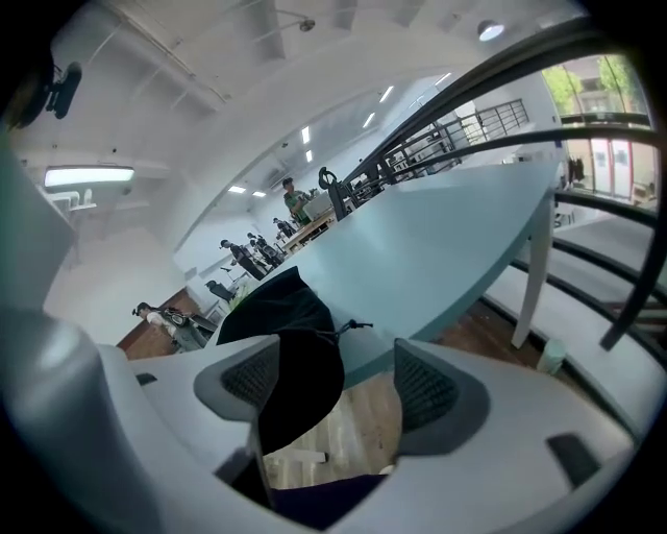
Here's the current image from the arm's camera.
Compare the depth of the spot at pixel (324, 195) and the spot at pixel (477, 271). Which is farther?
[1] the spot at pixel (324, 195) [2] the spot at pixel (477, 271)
[1] the spot at pixel (324, 195)
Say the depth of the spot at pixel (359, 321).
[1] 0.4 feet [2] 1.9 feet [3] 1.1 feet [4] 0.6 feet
[4] 0.6 feet
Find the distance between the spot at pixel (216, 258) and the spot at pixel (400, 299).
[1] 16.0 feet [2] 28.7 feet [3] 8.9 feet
[1] 16.0 feet
